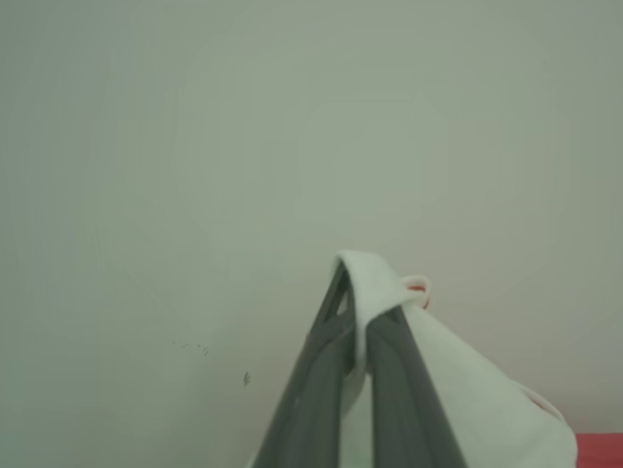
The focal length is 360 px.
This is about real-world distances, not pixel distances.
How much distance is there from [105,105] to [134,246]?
0.074 m

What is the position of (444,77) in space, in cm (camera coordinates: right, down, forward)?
(11.7, -13.7, 31.0)

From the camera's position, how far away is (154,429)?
241 millimetres

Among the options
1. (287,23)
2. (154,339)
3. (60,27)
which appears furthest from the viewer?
(287,23)

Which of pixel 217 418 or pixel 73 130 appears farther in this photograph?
pixel 217 418

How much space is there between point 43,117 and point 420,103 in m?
0.262

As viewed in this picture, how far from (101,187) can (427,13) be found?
28.0 centimetres

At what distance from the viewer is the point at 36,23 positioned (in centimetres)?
18.7

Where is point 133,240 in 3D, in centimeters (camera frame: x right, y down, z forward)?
(-9.9, 0.4, 21.2)

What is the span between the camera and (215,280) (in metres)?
0.226

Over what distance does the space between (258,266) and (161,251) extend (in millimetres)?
55

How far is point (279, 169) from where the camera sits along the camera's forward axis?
0.220 metres

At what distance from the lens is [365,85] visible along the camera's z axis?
0.955ft

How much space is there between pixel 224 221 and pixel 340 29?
0.191 metres

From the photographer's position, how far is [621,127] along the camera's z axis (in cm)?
32.2

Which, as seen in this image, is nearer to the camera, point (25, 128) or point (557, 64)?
point (25, 128)

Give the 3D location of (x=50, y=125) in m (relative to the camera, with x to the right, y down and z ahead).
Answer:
(-0.128, -0.053, 0.192)

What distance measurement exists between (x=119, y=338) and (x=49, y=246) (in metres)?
0.064

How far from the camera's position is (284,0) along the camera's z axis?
283mm

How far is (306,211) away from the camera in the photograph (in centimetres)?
23.0

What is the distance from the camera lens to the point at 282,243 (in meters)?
0.229

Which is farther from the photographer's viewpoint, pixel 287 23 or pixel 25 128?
pixel 287 23

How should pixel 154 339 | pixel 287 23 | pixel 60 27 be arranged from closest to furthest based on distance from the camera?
1. pixel 60 27
2. pixel 154 339
3. pixel 287 23
